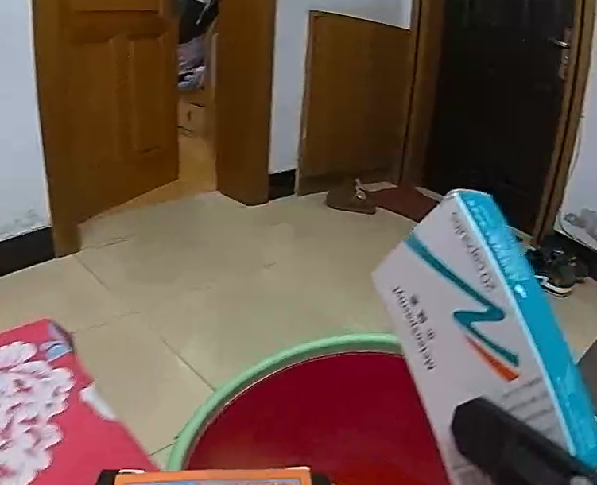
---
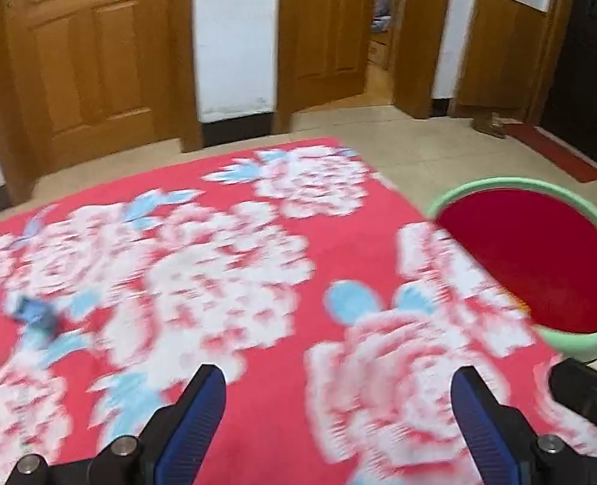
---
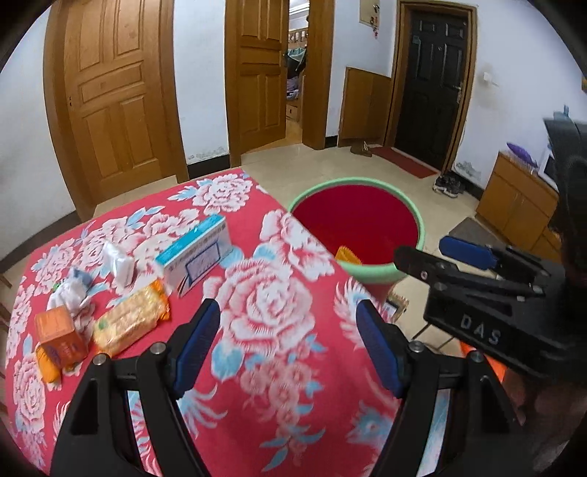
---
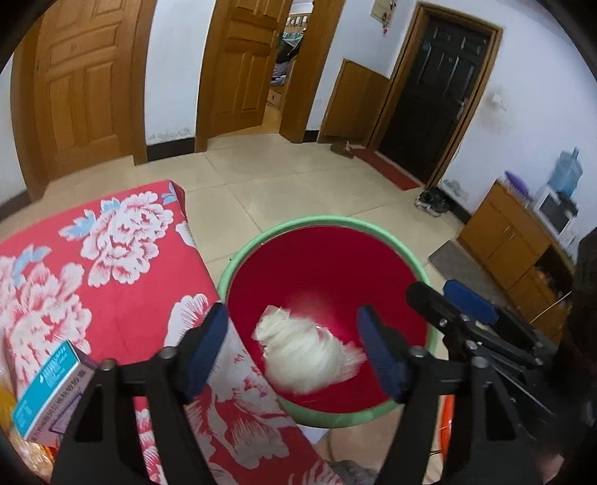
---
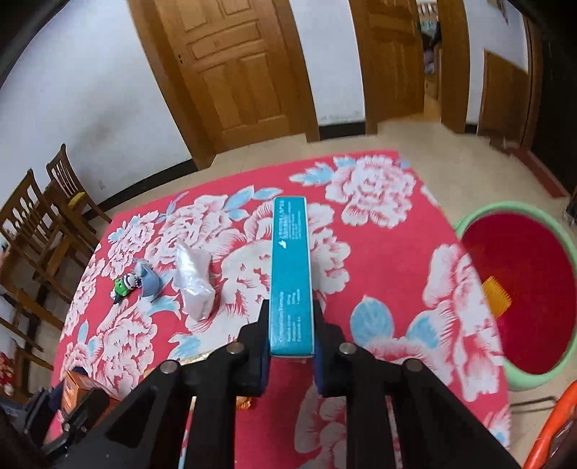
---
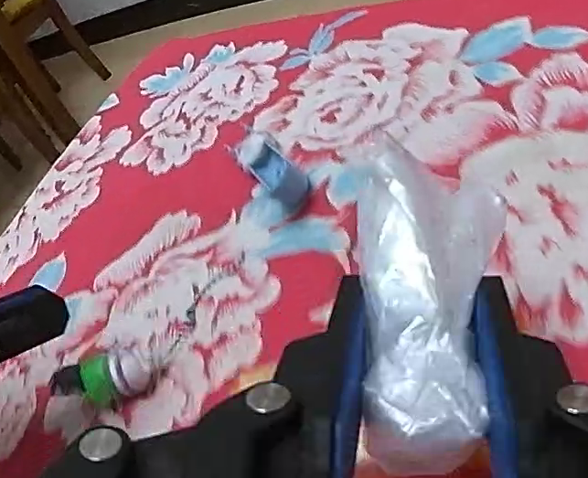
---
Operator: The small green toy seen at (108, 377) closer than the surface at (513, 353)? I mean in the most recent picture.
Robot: no
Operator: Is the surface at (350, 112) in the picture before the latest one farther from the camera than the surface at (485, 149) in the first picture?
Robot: no
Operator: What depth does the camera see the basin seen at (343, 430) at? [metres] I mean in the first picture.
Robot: 0.39 m
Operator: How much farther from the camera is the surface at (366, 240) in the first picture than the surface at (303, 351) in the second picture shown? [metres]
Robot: 1.74 m
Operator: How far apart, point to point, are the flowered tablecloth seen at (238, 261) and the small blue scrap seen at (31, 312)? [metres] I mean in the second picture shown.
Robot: 0.16 m
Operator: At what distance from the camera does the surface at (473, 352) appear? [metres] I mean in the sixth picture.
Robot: 0.10 m
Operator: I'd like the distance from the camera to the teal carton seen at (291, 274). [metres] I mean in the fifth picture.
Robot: 0.10 m
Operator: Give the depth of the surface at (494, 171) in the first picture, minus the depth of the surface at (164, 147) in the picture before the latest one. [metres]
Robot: 1.02 m
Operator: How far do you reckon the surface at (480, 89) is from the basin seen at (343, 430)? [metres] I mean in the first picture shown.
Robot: 2.39 m
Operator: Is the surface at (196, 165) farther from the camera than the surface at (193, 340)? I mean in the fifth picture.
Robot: yes
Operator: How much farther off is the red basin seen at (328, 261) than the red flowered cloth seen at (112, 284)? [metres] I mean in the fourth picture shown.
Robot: 0.19 m
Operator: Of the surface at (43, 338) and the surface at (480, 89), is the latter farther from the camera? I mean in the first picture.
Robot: yes
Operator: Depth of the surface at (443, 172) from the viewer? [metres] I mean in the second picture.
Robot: 1.52 m
